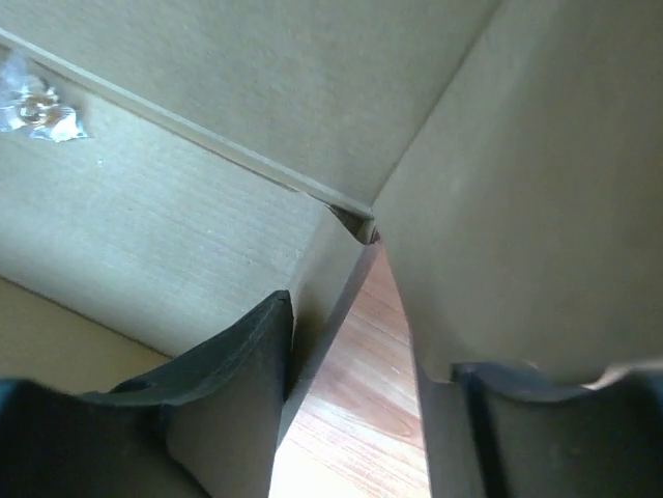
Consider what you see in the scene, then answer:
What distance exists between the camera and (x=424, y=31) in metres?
0.168

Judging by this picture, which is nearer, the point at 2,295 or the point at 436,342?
the point at 436,342

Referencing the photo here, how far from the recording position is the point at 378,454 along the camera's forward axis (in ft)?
0.633

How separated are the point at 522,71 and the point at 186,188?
0.457 ft

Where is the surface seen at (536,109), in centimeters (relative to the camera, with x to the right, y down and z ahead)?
(8.2, -5.6, 17.3)

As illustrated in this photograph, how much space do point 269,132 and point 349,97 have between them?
0.034 metres

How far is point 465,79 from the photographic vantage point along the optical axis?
17.1cm

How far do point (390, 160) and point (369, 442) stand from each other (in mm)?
120

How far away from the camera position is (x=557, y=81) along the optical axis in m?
0.170

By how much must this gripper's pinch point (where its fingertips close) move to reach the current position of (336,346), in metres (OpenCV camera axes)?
(0.001, 0.023, 0.036)

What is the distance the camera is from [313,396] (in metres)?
0.190

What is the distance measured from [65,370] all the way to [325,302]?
109 millimetres

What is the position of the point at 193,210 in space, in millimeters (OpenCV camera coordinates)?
(-54, -15, 178)

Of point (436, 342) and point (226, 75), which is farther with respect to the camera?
point (226, 75)

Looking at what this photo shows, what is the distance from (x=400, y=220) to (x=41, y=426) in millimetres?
156

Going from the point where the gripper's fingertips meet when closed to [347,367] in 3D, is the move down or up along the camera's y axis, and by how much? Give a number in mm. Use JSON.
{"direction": "down", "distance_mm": 33}

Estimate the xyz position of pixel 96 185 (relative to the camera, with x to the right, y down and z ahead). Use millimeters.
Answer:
(-92, -25, 179)

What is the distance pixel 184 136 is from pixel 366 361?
0.378 ft

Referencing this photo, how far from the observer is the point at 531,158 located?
17.6 centimetres

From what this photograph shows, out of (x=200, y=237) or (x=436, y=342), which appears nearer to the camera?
(x=436, y=342)

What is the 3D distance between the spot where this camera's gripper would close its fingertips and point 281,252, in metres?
0.039

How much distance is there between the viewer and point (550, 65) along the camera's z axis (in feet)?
0.555

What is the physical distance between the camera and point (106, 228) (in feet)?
0.598

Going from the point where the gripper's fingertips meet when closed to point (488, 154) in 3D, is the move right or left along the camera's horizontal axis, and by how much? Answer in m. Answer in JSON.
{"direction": "right", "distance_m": 0.063}

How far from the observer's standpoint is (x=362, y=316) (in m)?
0.181

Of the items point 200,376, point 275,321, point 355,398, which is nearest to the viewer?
point 200,376

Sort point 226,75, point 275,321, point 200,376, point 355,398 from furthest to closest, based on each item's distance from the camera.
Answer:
point 355,398 → point 226,75 → point 275,321 → point 200,376
